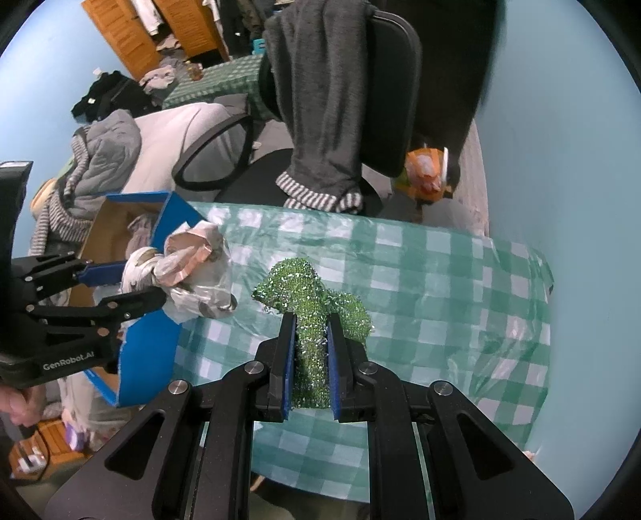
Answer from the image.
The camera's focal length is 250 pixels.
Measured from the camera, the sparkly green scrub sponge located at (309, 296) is 5 in away.
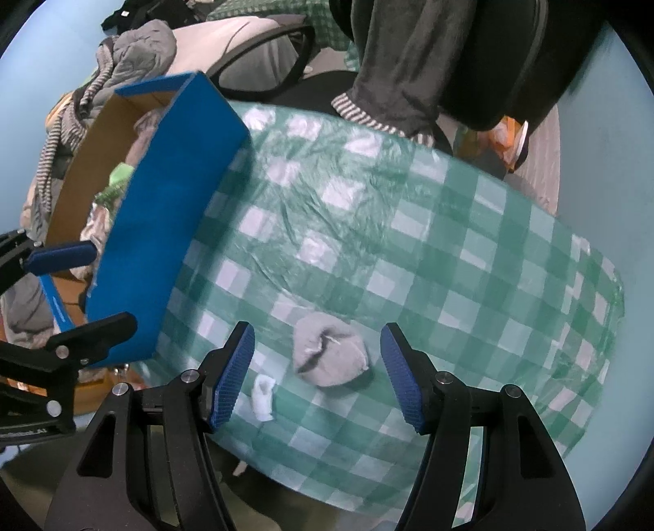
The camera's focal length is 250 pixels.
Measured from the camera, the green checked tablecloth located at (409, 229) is 8 in away.
